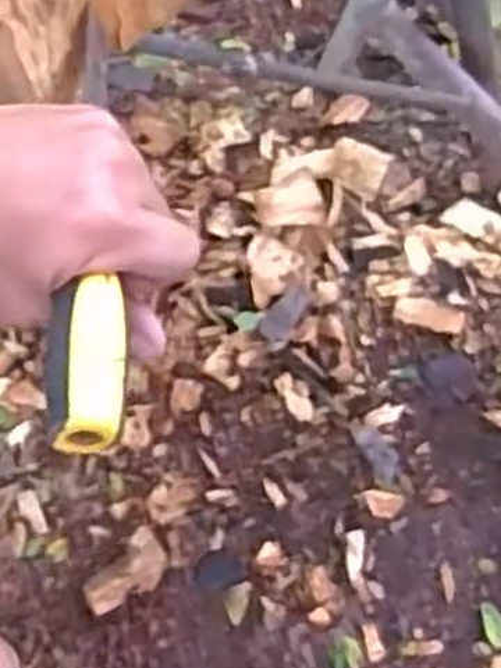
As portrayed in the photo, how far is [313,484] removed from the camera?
1.275 meters

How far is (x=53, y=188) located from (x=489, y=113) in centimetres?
86.6

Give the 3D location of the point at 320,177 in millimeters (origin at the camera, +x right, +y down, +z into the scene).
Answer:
(104, -232, 1404)

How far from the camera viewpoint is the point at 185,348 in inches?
52.10

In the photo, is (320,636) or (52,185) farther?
(320,636)

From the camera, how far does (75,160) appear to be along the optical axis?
39.1cm

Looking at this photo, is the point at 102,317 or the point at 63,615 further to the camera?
the point at 63,615

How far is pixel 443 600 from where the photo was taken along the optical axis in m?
1.217

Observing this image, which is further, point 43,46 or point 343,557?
point 343,557

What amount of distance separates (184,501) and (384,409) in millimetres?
287

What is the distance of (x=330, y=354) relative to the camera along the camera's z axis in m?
1.320

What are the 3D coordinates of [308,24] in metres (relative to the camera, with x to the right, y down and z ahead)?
(0.096, -0.516, 1.550)

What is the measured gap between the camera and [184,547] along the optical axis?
1261mm

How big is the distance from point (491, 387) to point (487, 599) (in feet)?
0.857

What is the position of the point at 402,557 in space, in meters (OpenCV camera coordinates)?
(0.190, 0.273, 1.235)

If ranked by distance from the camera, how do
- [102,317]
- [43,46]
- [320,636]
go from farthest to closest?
[320,636]
[43,46]
[102,317]

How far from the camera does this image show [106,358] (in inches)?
15.04

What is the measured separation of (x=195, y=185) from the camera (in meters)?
1.442

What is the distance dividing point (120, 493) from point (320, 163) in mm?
545

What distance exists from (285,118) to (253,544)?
65.7cm

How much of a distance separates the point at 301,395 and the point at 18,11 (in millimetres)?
911

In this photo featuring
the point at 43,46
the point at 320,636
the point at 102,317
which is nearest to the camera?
the point at 102,317

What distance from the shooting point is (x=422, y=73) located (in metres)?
1.188
